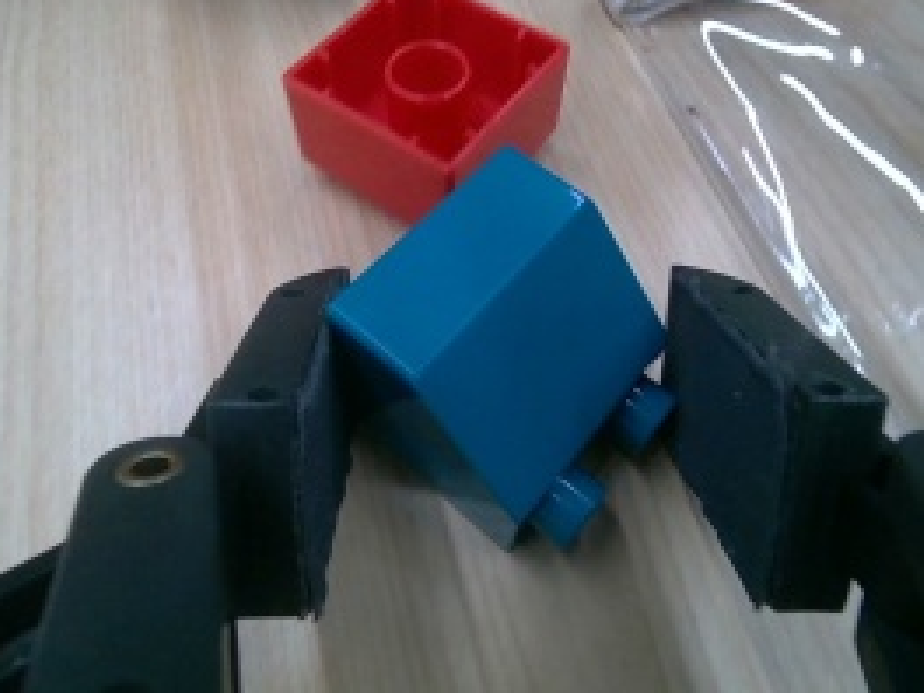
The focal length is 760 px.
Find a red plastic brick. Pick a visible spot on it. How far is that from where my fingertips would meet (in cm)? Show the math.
Where the fingertips would meet: pixel (504, 317), depth ≈ 11.2 cm
Red plastic brick: pixel (425, 89), depth ≈ 12.1 cm
Forward = object depth - fingertip depth = 12.1 - 11.2 = 0.9 cm
Right of the fingertips ≈ -1.2 cm
Down from the fingertips ≈ -3.6 cm
Total distance = √(forward² + right² + down²) = √(0.9² + (-1.2)² + (-3.6)²) = 3.9 cm
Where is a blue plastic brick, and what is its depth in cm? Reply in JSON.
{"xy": [502, 334], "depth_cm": 7.6}
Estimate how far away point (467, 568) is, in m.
0.099
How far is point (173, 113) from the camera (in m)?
0.140
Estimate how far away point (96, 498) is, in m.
0.060
